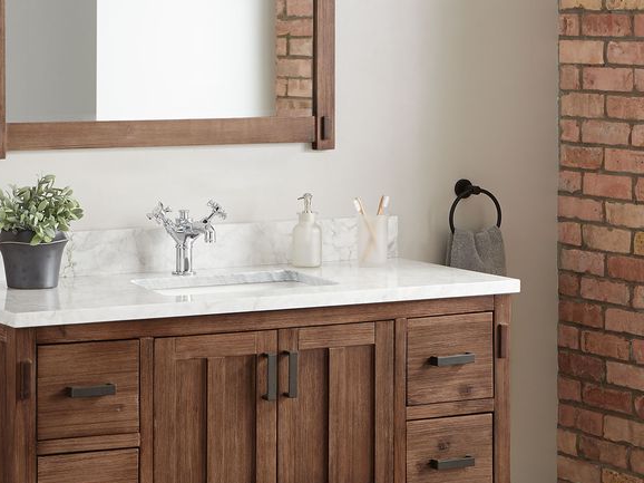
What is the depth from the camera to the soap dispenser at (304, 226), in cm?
572.5
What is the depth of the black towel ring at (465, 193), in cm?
614.5
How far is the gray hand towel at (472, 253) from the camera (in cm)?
612.4
